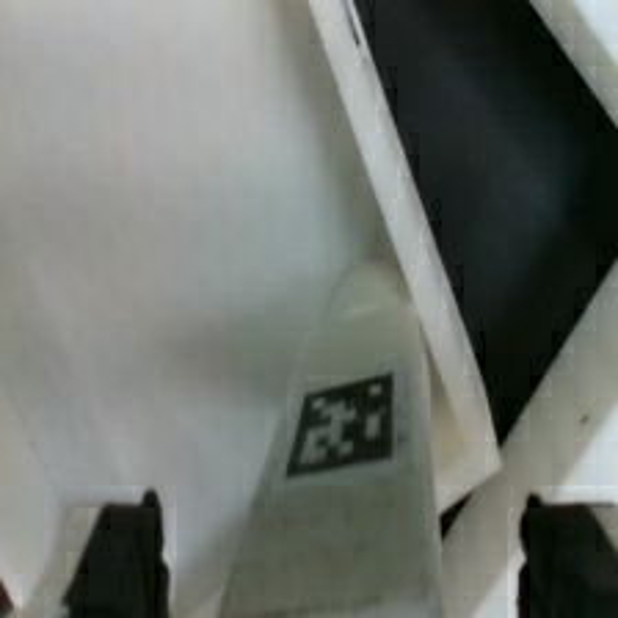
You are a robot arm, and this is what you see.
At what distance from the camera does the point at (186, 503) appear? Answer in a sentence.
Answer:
From the viewpoint of this photo, the point at (186, 503) is 5.7 inches away.
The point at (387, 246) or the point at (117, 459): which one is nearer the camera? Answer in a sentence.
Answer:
Out of the point at (387, 246) and the point at (117, 459), closest to the camera is the point at (387, 246).
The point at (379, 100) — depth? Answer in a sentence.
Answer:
The z-distance from the camera to the point at (379, 100) is 4.9 inches.
